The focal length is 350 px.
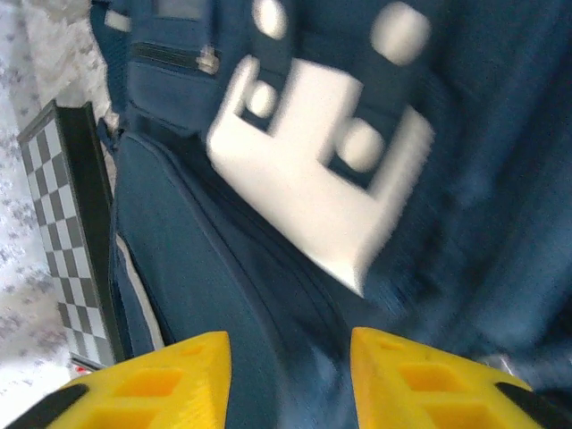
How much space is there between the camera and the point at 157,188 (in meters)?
0.216

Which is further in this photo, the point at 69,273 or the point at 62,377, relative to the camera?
the point at 62,377

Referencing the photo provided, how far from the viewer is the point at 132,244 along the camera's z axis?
10.14 inches

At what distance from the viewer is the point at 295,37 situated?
0.137 m

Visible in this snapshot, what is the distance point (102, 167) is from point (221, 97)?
32.9 centimetres

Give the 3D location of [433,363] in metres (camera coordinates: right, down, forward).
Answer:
(0.030, 0.031, 0.071)

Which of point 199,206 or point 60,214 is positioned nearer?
point 199,206

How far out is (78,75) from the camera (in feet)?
1.475

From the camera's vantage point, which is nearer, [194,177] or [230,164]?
[230,164]

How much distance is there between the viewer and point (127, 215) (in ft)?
0.851

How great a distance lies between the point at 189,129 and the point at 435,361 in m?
0.178

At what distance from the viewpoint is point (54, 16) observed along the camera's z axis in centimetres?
46.8

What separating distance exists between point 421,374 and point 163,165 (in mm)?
178

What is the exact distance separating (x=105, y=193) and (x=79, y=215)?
0.040 m

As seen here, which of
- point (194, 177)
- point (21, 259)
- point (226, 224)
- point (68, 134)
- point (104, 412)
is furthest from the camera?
point (21, 259)

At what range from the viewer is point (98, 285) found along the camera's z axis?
1.400 ft

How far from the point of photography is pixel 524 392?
0.060m

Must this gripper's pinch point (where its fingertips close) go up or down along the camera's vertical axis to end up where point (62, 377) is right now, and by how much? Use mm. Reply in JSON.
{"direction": "down", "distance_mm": 267}

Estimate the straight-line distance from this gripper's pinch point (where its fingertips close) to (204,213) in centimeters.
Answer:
10.2

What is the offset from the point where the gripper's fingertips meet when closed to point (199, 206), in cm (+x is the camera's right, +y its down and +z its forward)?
(-4.7, -4.0, 8.9)

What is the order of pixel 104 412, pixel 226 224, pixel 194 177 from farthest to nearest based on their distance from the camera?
pixel 194 177 > pixel 226 224 > pixel 104 412

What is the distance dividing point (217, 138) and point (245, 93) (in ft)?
0.089

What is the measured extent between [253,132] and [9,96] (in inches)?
24.27

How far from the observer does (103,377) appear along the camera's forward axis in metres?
0.067

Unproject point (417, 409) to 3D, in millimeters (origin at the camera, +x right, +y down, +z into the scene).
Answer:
(21, 31, 56)

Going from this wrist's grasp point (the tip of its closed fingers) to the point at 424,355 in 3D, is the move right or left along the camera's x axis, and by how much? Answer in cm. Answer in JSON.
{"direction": "right", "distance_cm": 2.8}

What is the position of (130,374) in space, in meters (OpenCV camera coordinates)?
(-0.031, 0.032, 0.070)
